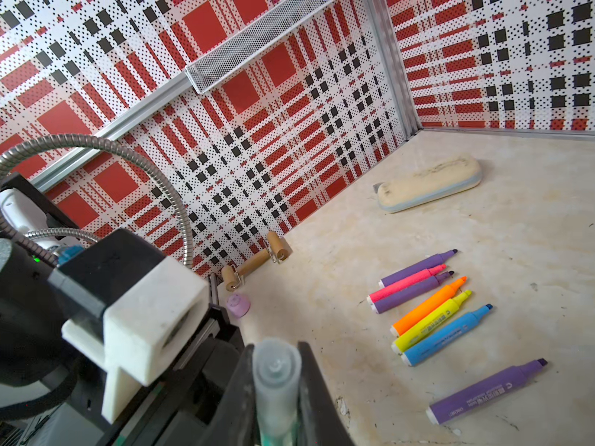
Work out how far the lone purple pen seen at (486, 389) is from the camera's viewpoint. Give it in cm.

26.8 cm or so.

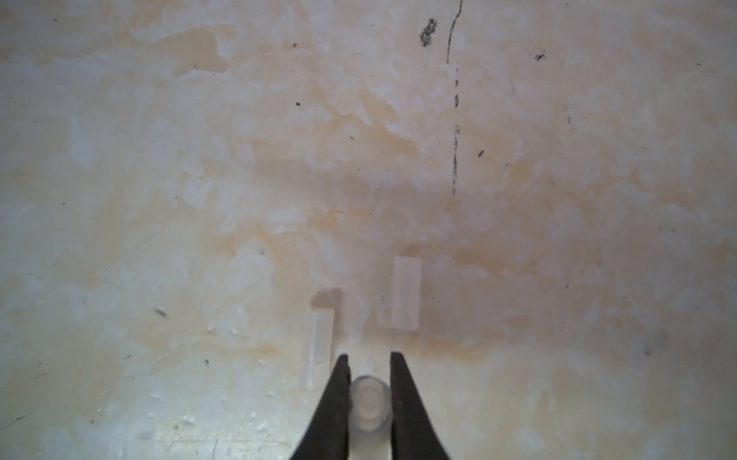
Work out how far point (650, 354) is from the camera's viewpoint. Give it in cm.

16.1 cm or so.

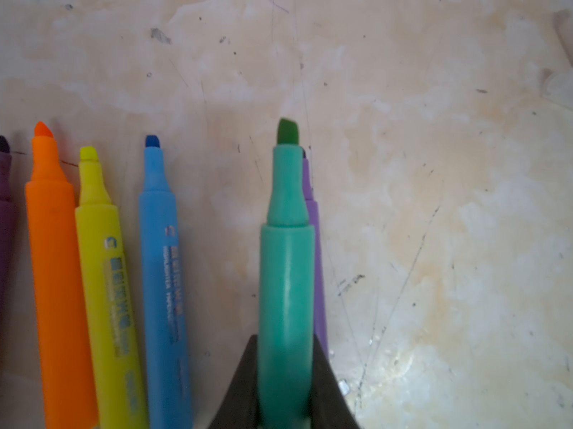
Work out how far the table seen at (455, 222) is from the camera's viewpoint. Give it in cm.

13.0 cm or so.

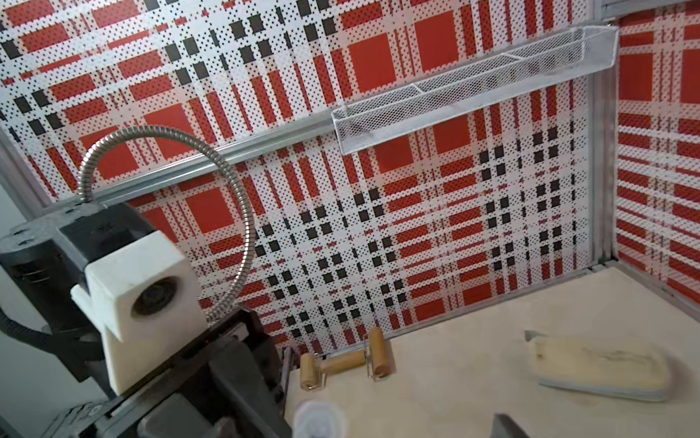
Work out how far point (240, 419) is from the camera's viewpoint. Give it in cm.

16.7 cm or so.

